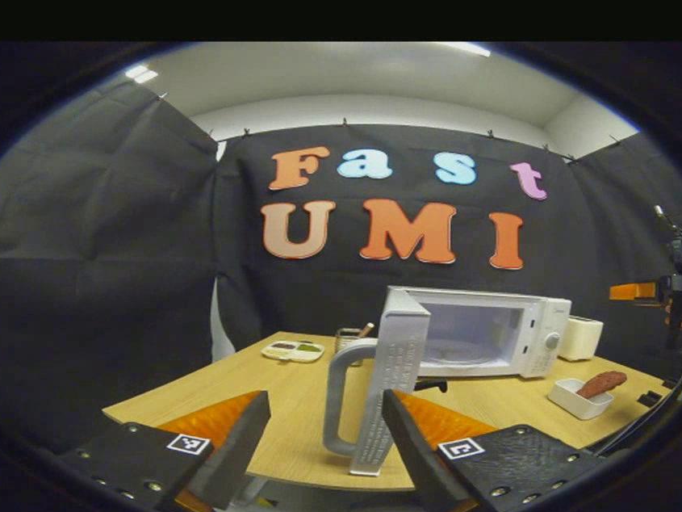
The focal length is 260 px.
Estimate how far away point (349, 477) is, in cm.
24.1
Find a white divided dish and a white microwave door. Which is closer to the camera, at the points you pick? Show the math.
White divided dish: pixel (290, 350), depth ≈ 74.1 cm
White microwave door: pixel (393, 377), depth ≈ 18.8 cm
Comparison: 18.8 < 74.1
Answer: white microwave door
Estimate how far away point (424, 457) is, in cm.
7.2
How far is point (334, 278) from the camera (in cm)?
105.3
